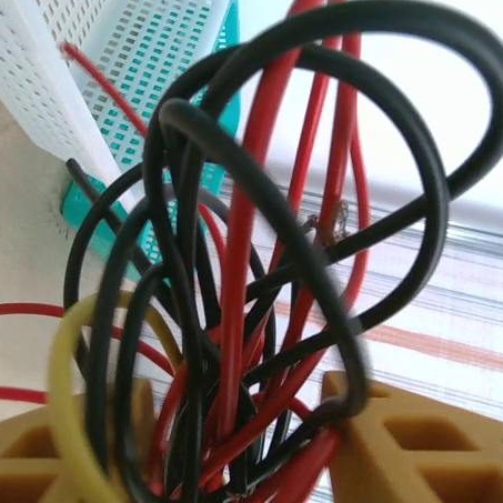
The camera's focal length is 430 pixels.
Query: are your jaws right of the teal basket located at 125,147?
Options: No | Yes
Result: Yes
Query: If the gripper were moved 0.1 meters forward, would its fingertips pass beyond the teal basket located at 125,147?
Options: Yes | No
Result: No
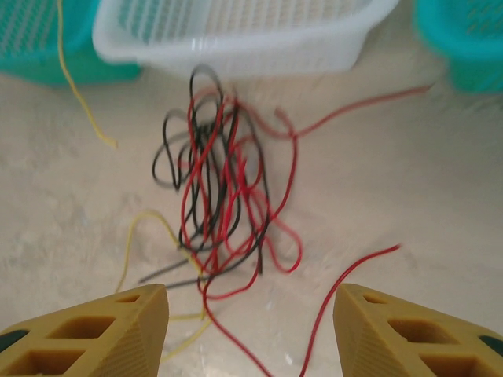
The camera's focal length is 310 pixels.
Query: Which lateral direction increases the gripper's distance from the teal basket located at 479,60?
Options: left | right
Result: left
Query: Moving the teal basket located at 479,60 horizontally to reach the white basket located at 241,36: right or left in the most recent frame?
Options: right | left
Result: left
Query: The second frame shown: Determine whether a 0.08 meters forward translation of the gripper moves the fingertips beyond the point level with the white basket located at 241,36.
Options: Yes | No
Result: No
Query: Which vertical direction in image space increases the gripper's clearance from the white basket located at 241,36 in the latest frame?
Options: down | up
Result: down
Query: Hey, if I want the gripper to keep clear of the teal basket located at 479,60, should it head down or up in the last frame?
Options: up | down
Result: down
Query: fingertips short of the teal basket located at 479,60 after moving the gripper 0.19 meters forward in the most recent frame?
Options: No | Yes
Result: No
